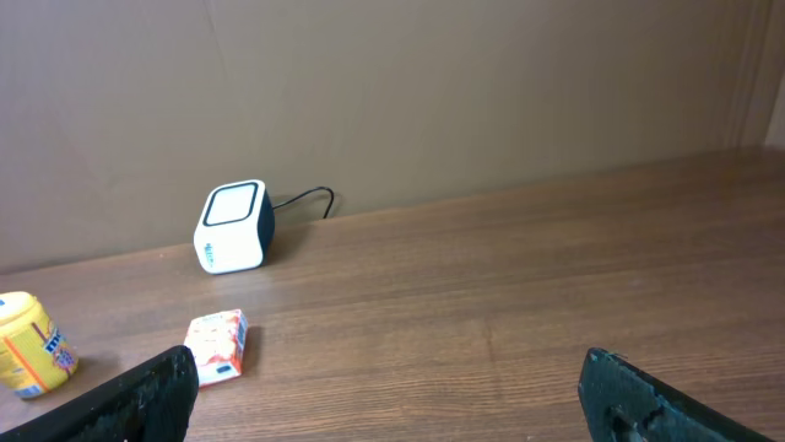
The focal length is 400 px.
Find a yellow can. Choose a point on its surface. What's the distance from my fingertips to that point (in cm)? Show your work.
Where the fingertips would meet: pixel (387, 365), depth: about 9.5 cm
Yellow can: pixel (27, 344), depth: about 36.9 cm
Ahead = object depth - fingertip depth = 36.9 - 9.5 = 27.4 cm
Right of the fingertips: about -33.8 cm
Down from the fingertips: about 8.2 cm
Distance = sqrt(ahead^2 + right^2 + down^2) = sqrt(27.4^2 + (-33.8)^2 + 8.2^2) = 44.3 cm
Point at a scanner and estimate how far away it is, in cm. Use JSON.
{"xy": [234, 227], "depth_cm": 52.5}
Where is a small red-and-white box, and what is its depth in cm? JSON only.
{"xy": [218, 344], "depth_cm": 36.0}
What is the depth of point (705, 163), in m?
0.57
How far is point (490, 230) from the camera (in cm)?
51.6
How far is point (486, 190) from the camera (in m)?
0.64
